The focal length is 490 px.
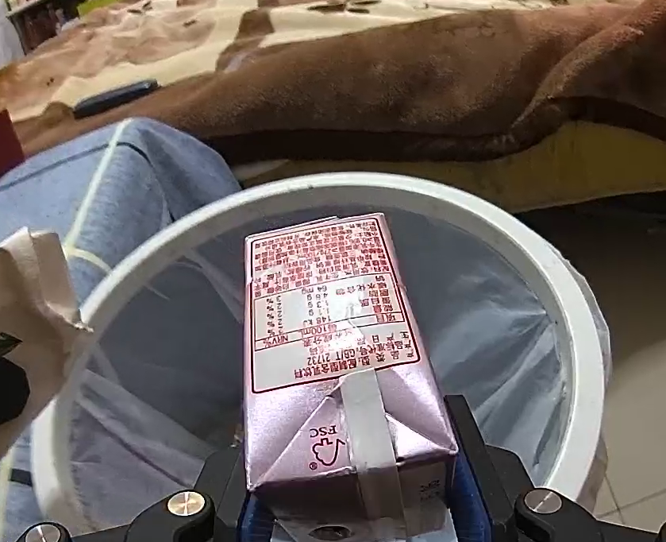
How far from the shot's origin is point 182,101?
0.573m

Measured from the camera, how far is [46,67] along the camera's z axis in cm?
86.5

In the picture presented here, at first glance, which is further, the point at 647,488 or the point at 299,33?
the point at 299,33

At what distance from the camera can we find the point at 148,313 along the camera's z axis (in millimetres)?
254

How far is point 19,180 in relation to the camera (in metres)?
0.393

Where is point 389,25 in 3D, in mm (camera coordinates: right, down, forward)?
(72, -327, 593)

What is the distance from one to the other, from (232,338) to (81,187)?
174 mm

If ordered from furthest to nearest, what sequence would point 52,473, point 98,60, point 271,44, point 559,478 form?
point 98,60
point 271,44
point 52,473
point 559,478

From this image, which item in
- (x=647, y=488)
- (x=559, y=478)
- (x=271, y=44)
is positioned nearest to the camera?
(x=559, y=478)

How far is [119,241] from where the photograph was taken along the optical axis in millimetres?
311

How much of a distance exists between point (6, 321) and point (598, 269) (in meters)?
0.937

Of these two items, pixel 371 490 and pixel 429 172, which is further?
pixel 429 172

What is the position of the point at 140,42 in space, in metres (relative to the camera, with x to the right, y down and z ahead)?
(-0.406, -0.478, 0.889)

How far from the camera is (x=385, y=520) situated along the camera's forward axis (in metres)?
0.092

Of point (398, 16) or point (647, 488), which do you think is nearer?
point (647, 488)

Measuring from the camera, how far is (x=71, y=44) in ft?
3.558

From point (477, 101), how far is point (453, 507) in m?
0.554

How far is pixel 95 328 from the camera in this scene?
0.223 m

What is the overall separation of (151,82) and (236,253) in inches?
21.36

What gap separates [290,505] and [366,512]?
0.050 feet

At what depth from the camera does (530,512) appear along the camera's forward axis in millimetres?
68

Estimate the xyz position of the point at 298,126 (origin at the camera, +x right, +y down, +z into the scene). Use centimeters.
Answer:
(-4.2, -17.1, 56.4)

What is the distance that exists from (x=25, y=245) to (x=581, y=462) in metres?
0.185
